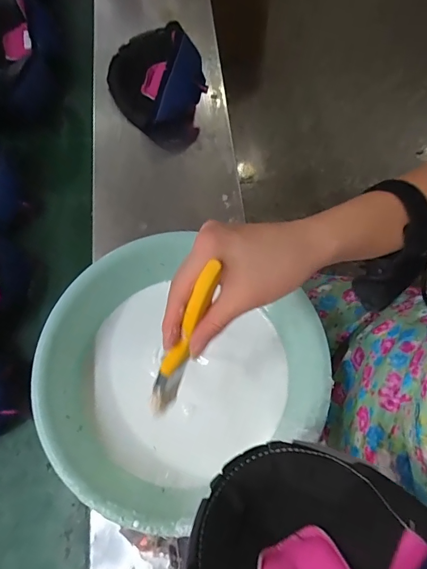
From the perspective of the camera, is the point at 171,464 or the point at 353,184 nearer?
the point at 171,464

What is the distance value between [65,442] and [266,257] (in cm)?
28.9

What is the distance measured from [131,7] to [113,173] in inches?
22.00

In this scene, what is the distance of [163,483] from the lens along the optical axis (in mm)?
438

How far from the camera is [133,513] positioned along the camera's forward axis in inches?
14.55

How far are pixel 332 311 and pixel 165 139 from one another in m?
0.40

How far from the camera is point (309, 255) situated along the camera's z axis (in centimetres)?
27.6

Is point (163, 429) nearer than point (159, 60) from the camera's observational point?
Yes

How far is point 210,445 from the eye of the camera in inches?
18.12

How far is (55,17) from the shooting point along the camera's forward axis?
708 mm

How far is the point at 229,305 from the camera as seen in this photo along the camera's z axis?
28.6 cm

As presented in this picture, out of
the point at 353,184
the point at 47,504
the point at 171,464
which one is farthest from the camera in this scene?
the point at 353,184

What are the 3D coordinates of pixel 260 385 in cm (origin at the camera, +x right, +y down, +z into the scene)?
(5.9, 12.6, 49.2)

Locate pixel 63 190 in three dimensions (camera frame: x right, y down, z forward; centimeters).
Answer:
(-24.4, -15.3, 64.0)

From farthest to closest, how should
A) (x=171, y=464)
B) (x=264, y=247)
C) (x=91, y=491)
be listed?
(x=171, y=464) > (x=91, y=491) > (x=264, y=247)

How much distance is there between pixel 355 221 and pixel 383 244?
32 mm

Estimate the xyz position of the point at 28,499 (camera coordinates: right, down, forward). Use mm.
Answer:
(-236, 275, 500)

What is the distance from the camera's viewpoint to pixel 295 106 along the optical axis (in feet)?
4.78

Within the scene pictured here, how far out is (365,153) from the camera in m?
1.51

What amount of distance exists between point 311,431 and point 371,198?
23.0 cm

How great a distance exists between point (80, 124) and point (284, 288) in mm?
577

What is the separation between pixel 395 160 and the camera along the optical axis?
1.52 metres

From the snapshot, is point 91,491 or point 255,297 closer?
point 255,297
